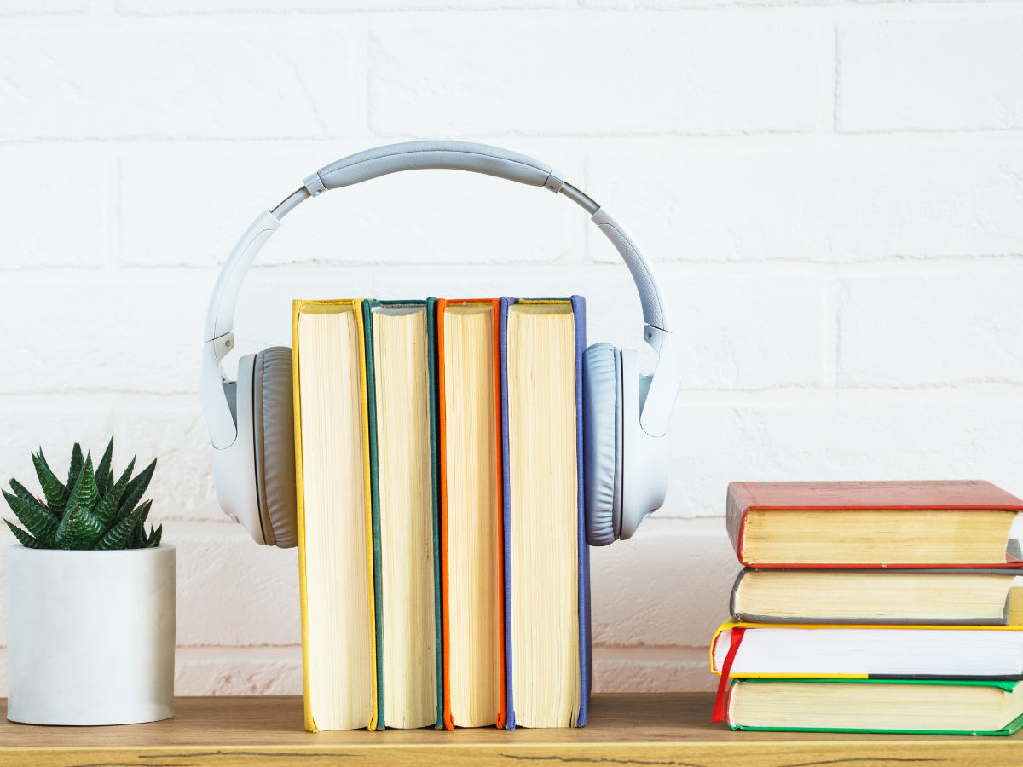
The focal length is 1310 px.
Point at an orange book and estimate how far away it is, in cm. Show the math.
Pixel: (471, 510)
Endpoints: (467, 302), (474, 725)
Apparent span = √((474 - 467)² + (725 - 302)²) = 423 px
Real span ≈ 20.0 cm
Depth = focal length · real span / apparent span = 1310 · 20.0 / 423 = 61.9 cm
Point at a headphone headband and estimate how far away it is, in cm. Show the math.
Pixel: (420, 162)
Endpoints: (220, 272), (645, 260)
Apparent span = √((645 - 220)² + (272 - 260)²) = 425 px
Real span ≈ 20.7 cm
Depth = focal length · real span / apparent span = 1310 · 20.7 / 425 = 63.8 cm
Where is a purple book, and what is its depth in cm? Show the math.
Pixel: (580, 513)
Endpoints: (516, 298), (577, 725)
Apparent span = √((577 - 516)² + (725 - 298)²) = 431 px
Real span ≈ 20.4 cm
Depth = focal length · real span / apparent span = 1310 · 20.4 / 431 = 62.0 cm
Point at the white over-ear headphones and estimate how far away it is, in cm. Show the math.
Pixel: (603, 366)
Endpoints: (203, 366), (677, 370)
Apparent span = √((677 - 203)² + (370 - 366)²) = 474 px
Real span ≈ 22.6 cm
Depth = focal length · real span / apparent span = 1310 · 22.6 / 474 = 62.5 cm
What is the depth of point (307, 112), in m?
0.790
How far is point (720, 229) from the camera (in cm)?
78.4
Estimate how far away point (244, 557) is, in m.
0.778
